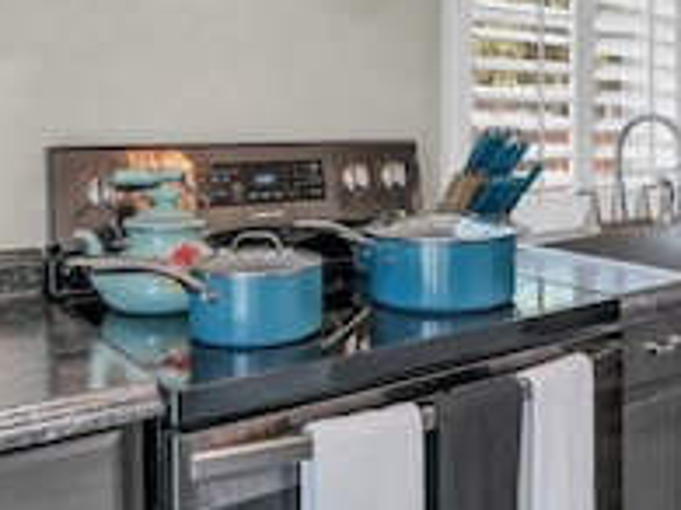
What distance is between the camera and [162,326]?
1311 mm

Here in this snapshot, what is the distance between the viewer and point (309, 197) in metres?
1.76

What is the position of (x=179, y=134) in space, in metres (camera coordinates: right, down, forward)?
(-0.32, -0.26, 1.67)

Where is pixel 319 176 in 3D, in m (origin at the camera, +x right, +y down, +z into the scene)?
(-0.04, -0.18, 1.78)

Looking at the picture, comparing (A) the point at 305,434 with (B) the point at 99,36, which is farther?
(B) the point at 99,36

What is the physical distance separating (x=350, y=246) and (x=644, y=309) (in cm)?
57

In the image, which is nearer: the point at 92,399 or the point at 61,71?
the point at 92,399

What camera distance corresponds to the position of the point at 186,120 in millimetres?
1674

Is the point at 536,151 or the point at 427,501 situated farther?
the point at 536,151

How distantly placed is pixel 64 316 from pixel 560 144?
1.37 metres

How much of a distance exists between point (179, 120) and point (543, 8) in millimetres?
1047

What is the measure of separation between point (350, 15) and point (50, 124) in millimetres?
707

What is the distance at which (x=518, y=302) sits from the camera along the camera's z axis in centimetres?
139

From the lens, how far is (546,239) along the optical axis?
2131 millimetres

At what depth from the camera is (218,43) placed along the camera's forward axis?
169 centimetres

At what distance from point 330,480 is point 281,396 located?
124 millimetres

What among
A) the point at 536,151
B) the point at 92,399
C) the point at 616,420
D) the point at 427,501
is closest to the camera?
the point at 92,399

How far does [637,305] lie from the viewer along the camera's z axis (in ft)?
4.80

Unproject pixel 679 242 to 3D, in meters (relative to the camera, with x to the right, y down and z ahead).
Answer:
(0.98, -0.05, 2.30)

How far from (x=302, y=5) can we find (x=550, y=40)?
29.3 inches

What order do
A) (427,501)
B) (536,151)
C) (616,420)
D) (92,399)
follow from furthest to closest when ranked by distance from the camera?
(536,151), (616,420), (427,501), (92,399)

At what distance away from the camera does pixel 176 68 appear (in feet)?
5.41

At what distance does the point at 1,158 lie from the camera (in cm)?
151
